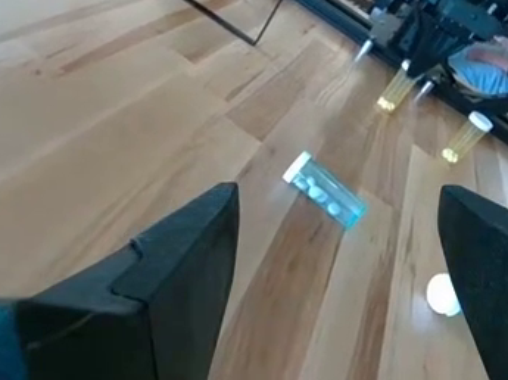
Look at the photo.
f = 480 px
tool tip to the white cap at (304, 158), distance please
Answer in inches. Approx. 9.8 inches
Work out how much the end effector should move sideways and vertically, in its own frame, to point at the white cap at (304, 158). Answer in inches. Left by 0.5 inches, down by 3.6 inches
